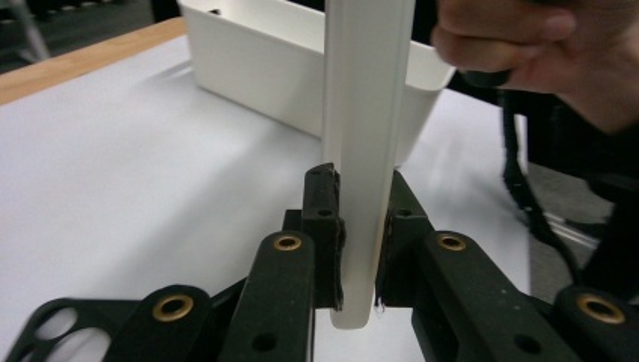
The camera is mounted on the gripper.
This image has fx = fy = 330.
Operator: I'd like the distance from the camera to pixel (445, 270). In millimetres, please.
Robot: Approx. 65mm
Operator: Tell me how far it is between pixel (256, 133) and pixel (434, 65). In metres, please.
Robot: Approx. 0.196m
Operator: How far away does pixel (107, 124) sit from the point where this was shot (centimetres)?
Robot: Approx. 32.2cm
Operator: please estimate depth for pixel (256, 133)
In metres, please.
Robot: Approx. 0.345m
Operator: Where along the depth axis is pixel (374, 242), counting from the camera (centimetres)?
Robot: Approx. 8.1cm
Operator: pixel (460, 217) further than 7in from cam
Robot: Yes
